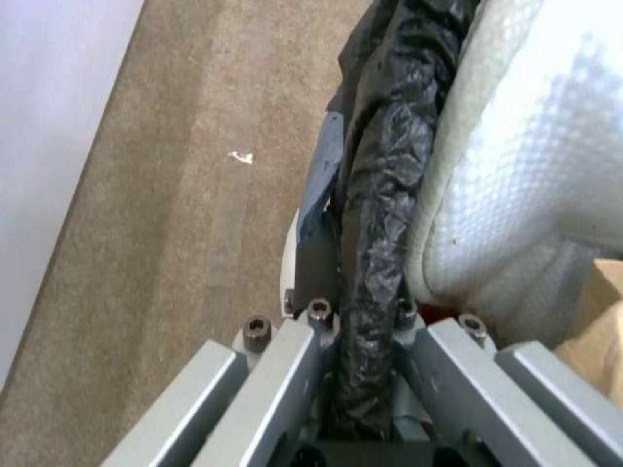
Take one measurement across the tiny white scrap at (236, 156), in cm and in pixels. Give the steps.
Actual size ≈ 4.1 cm
Opposite edges: (228, 155), (252, 158)
Size in pixels = sqrt((252 - 228)^2 + (158 - 155)^2) = 24 px
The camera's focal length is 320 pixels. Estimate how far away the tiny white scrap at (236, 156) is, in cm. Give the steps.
Distance = focal length * actual size / size in pixels = 320 * 4.1 / 24 = 54.7 cm
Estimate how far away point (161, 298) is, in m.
0.452
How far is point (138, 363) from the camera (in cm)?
42.2
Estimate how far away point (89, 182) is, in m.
0.483
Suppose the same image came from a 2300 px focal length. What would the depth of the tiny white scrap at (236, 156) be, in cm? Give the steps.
Distance = focal length * actual size / size in pixels = 2300 * 4.1 / 24 = 392.9 cm
